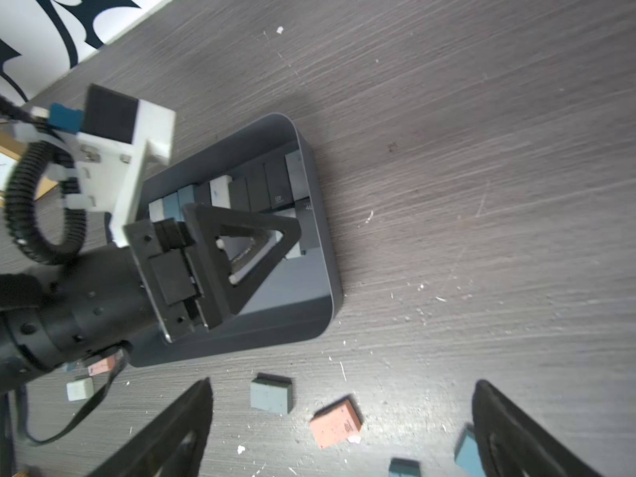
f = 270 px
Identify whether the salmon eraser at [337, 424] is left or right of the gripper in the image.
Left.
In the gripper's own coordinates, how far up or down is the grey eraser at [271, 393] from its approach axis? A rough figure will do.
Down: 16 centimeters.
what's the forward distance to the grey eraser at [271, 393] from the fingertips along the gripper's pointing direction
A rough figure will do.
Approximately 12 centimeters.
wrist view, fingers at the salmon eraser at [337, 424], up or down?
Down.
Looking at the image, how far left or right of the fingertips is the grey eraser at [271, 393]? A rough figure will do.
Left: 8 centimeters.
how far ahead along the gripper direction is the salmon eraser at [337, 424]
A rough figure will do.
Approximately 9 centimeters.
